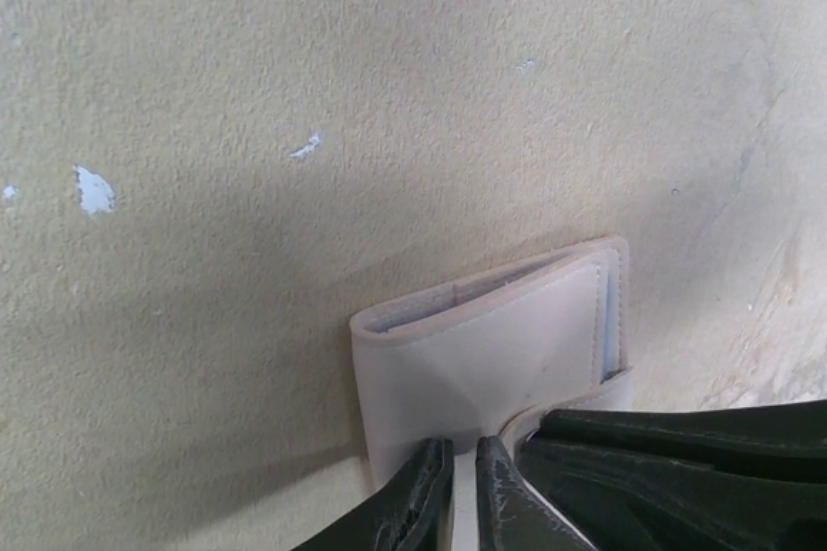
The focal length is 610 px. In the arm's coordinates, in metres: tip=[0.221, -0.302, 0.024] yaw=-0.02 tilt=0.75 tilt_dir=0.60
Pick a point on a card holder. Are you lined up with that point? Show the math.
Card holder: at (496, 342)
Spot straight below the gripper: (425, 420)
Offset right in the image ≈ 0.015 m
Offset up in the image ≈ 0.023 m
Image right, in the arm's axes = (cos(yaw), sin(yaw)) = (cos(-0.02), sin(-0.02)) = (1.000, -0.020)
Image up, in the arm's axes = (-sin(yaw), cos(yaw)) = (0.020, 1.000)
Move = offset right × image right + offset up × image up = 0.015 × (1.000, -0.020) + 0.023 × (0.020, 1.000) = (0.015, 0.023) m
Target = tip + move = (0.221, -0.302) + (0.015, 0.023) = (0.236, -0.279) m
Length of the move = √(0.015² + 0.023²) = 0.027 m
Lined up (within 0.02 m)? 0.027 ≥ 0.02, so no
